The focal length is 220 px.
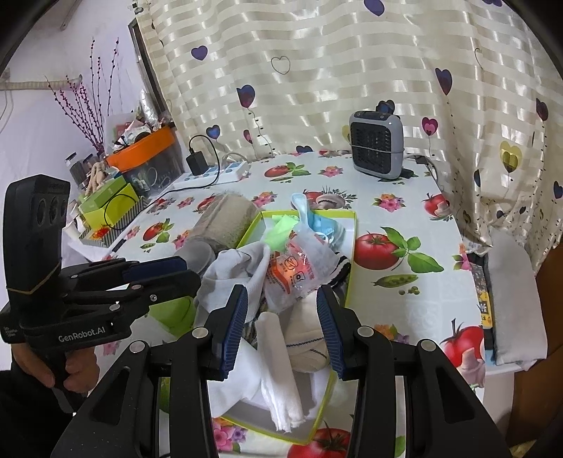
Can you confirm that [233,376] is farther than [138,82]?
No

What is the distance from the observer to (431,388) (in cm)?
4.2

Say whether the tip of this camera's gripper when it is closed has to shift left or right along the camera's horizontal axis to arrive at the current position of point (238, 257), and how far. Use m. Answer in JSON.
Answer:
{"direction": "left", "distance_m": 0.032}

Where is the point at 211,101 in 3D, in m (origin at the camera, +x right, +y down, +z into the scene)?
(-0.176, -0.347, 0.455)

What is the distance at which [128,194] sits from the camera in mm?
522

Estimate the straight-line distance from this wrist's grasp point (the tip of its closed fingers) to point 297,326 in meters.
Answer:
0.04

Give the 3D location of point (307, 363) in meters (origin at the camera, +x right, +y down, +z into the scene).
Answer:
(0.019, 0.089, 0.133)

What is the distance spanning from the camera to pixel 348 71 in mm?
329

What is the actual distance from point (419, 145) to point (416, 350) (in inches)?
19.05

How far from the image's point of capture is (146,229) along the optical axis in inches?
17.03

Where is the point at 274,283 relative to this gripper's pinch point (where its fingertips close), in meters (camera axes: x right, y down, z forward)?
(-0.006, 0.002, 0.049)

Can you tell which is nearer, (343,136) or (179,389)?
(179,389)

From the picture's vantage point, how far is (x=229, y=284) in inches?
6.12

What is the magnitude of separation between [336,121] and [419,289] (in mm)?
392

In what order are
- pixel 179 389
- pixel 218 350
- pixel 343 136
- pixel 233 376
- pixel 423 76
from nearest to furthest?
pixel 179 389 < pixel 218 350 < pixel 233 376 < pixel 423 76 < pixel 343 136

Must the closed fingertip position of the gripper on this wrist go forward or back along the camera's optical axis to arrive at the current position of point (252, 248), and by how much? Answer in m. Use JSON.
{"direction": "forward", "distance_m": 0.040}

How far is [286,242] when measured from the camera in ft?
0.66

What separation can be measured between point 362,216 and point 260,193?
0.652 ft

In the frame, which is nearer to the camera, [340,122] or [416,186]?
[416,186]

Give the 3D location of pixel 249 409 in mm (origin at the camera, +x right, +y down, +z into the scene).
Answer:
(-26, 144, 137)

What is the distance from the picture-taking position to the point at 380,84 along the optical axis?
1.057 feet

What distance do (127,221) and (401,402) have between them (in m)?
0.67

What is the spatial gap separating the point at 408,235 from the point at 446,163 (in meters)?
0.31

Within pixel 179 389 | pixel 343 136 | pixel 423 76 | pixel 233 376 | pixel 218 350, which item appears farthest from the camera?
pixel 343 136

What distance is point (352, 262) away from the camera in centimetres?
23.1

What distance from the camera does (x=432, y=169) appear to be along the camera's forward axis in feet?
1.30

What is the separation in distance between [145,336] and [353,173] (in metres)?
0.43
